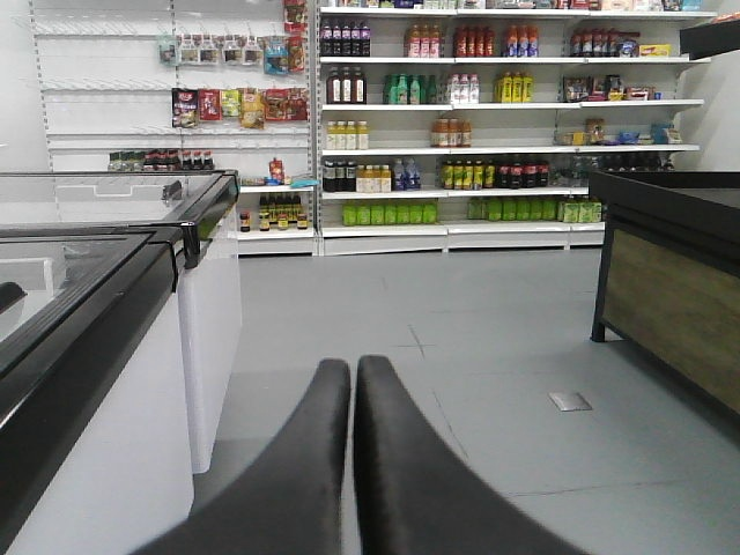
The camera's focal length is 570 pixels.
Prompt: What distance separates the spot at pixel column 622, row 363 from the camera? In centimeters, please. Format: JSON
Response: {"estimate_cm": 233.3}

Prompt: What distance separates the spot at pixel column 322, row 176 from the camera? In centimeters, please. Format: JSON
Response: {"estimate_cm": 409.6}

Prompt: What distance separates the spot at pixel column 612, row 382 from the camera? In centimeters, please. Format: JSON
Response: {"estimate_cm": 218.6}

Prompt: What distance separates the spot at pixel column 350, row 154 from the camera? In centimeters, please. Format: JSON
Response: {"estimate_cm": 388.7}

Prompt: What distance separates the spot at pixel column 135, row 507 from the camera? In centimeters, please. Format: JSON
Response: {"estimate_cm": 69.1}

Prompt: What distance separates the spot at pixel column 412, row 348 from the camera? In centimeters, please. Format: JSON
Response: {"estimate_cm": 247.6}

